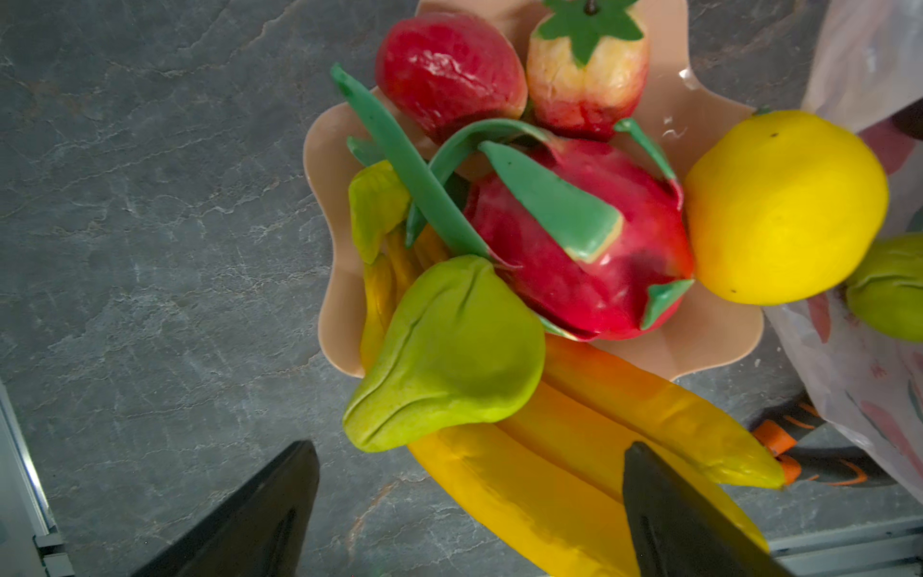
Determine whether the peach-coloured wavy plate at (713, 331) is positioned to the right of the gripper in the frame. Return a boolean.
true
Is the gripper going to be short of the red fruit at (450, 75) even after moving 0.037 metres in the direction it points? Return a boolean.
true
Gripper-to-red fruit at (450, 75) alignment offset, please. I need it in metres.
left: 0.005 metres / up: 0.098 metres
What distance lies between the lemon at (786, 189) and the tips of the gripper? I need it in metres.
0.153 metres
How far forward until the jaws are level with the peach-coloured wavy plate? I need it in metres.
0.093 metres
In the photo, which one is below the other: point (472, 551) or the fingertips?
point (472, 551)
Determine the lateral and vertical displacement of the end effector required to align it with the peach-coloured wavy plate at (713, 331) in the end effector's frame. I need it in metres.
right: 0.145 metres / down: 0.022 metres
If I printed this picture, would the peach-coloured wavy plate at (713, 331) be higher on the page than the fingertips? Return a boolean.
true
